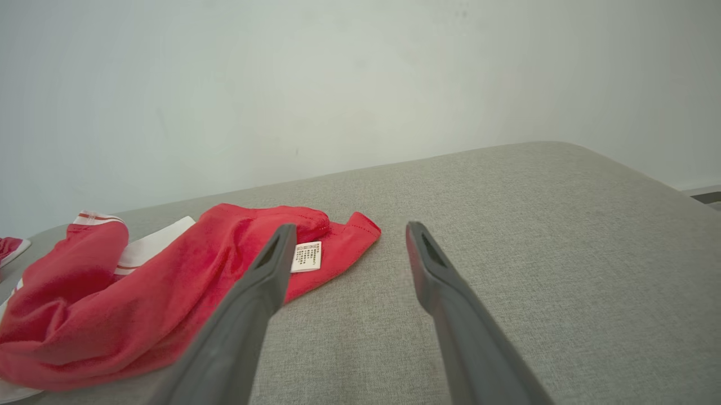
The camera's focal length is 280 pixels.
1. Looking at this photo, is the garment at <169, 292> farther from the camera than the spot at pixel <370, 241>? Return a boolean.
false
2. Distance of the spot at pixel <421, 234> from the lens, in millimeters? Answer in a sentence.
From the viewpoint of this photo, the spot at pixel <421, 234> is 104 mm away.
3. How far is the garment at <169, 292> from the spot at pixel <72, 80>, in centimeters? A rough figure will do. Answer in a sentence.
The distance from the garment at <169, 292> to the spot at pixel <72, 80> is 69 cm.
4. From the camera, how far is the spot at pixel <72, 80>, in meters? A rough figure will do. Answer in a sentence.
The spot at pixel <72, 80> is at a depth of 0.54 m.
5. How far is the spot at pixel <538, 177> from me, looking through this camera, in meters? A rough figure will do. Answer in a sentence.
The distance between the lens and the spot at pixel <538, 177> is 0.33 m.
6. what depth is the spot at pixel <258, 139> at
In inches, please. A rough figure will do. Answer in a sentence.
The spot at pixel <258, 139> sits 24 in from the camera.
